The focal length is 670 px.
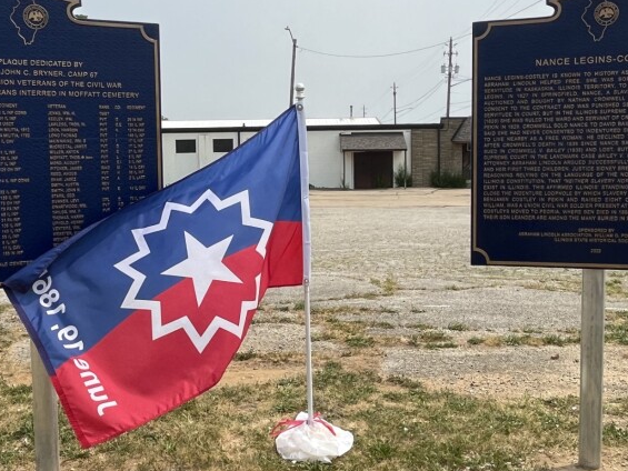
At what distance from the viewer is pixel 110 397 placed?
322cm

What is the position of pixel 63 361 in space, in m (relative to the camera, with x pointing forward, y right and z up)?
(3.18, -1.20, -0.60)

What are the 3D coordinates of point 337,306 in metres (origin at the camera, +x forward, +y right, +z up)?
(8.42, 0.29, -0.89)

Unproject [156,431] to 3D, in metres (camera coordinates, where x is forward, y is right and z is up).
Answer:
(4.51, -1.07, -1.32)

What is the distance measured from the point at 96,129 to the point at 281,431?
220 centimetres

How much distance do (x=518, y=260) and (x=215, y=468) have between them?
2.17m

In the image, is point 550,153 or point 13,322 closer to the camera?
point 550,153

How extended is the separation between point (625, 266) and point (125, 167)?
2.87 m

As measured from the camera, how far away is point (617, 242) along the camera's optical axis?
3.79m

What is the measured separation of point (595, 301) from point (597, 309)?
0.05m

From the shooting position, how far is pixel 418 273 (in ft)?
35.5

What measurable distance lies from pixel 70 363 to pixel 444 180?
39806 mm

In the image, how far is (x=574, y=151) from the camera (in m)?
3.82

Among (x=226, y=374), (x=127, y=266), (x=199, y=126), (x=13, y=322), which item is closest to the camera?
(x=127, y=266)

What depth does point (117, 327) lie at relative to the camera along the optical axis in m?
3.31

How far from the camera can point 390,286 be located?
9.77 m

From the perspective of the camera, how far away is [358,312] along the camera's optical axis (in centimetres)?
801

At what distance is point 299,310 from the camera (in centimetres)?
819

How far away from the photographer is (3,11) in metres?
3.40

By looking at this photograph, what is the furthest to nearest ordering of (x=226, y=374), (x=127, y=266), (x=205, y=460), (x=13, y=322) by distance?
(x=13, y=322) → (x=226, y=374) → (x=205, y=460) → (x=127, y=266)

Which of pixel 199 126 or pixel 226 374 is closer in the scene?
pixel 226 374

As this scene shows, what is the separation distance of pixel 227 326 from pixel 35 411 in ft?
4.00

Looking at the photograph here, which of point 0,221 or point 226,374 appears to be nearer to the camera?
point 0,221
